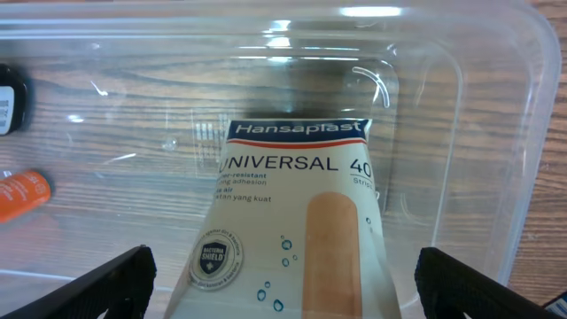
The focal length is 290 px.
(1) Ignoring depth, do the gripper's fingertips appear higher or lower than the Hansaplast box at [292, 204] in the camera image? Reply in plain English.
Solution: The gripper's fingertips are lower in the camera image.
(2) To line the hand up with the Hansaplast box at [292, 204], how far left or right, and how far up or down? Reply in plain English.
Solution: 5 mm to the right and 8 mm up in the end effector's frame.
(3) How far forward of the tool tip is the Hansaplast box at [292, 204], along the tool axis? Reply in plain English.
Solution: 24 mm from the fingertips.
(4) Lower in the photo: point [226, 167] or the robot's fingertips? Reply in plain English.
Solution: In the photo, the robot's fingertips appear lower than point [226, 167].
